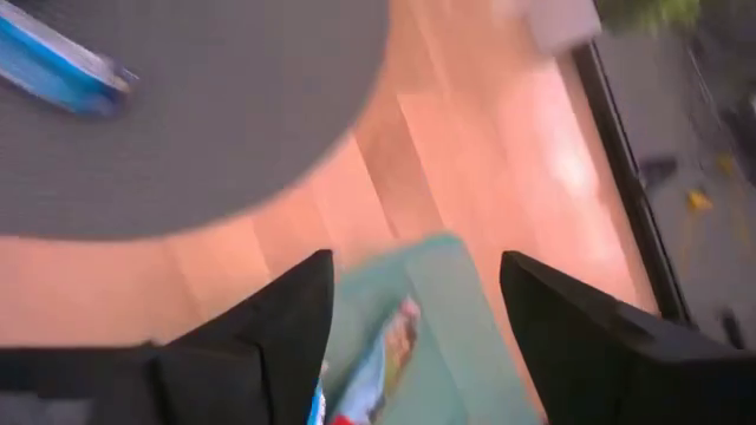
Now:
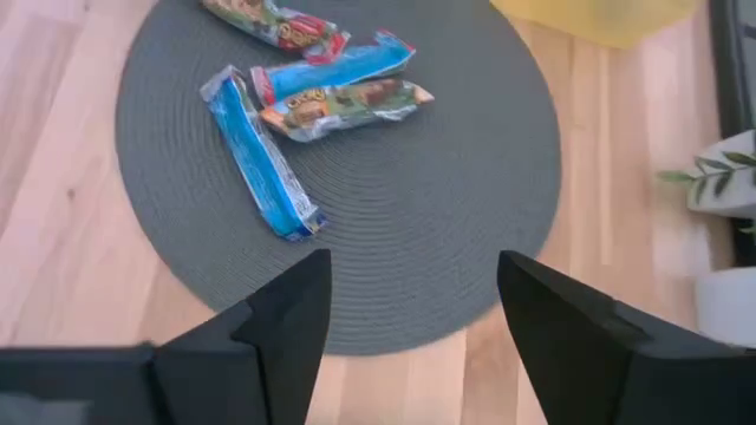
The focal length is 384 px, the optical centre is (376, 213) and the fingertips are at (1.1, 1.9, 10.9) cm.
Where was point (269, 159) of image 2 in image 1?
out of view
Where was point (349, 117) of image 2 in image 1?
out of view
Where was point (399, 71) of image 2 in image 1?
out of view
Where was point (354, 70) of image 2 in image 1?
out of view
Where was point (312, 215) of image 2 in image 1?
[106, 67]
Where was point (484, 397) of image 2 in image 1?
[397, 189]
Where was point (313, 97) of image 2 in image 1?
out of view
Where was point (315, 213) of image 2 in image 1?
[109, 63]
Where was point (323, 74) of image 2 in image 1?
out of view
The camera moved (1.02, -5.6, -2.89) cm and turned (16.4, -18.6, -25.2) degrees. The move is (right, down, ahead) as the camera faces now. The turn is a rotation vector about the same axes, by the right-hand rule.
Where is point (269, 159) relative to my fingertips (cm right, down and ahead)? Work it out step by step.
In image 1: out of view, so can't triangulate
Depth ≈ 26.8 cm
Right of the camera = (x - centre x) · depth / focal length = (269 - 376) · 26.8 / 384 = -7.5 cm
Down from the camera = (y - centre y) · depth / focal length = (159 - 213) · 26.8 / 384 = -3.8 cm
From the fingertips = (right, down, depth) - fingertips = (-7.5, -3.8, 26.8) - (1.1, 1.9, 10.9) = (-8.6, -5.7, 15.9) cm
Between the fingers? no
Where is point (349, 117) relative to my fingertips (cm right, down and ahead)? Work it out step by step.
In image 1: out of view, so can't triangulate
Depth ≈ 29.2 cm
Right of the camera = (x - centre x) · depth / focal length = (349 - 376) · 29.2 / 384 = -2.1 cm
Down from the camera = (y - centre y) · depth / focal length = (117 - 213) · 29.2 / 384 = -7.3 cm
From the fingertips = (right, down, depth) - fingertips = (-2.1, -7.3, 29.2) - (1.1, 1.9, 10.9) = (-3.2, -9.2, 18.3) cm
Between the fingers? no
